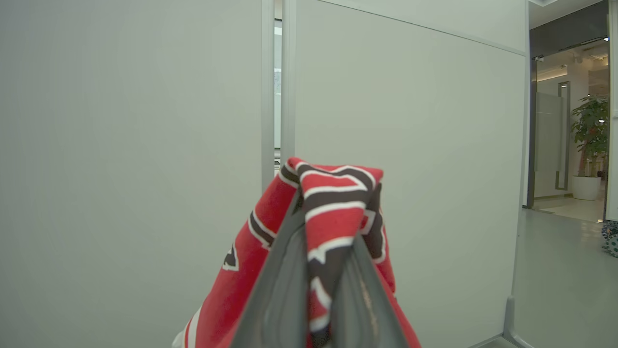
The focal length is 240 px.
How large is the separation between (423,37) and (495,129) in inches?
16.98

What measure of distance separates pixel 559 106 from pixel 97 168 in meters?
5.160

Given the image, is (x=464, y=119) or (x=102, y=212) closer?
(x=102, y=212)

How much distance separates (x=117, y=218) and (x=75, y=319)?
0.241m

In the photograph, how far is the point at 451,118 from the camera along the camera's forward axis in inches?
29.45

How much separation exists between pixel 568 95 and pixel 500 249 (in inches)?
166.37

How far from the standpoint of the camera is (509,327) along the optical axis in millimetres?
961

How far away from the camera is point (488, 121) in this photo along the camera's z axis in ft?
2.639

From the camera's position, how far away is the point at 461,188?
0.804m

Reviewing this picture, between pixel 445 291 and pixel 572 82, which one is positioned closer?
pixel 445 291

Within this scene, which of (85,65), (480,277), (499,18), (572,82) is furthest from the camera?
(572,82)

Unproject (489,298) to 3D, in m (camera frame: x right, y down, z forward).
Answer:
(0.713, 0.493, 0.925)

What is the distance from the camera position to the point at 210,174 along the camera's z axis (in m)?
0.552

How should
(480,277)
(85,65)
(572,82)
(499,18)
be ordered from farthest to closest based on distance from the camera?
1. (572,82)
2. (480,277)
3. (499,18)
4. (85,65)

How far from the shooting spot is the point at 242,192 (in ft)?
1.905

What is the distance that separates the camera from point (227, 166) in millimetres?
562

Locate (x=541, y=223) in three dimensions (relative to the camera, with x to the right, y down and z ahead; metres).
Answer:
(2.839, 0.604, 2.808)

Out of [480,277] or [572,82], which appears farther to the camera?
[572,82]

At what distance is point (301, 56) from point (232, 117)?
0.222 m

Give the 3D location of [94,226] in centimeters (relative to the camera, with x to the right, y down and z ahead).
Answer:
(-45.7, 11.2, 49.0)

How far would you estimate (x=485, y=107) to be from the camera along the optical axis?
2.602ft

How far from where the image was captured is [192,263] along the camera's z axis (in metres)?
0.560

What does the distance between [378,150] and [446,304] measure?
62.8 centimetres
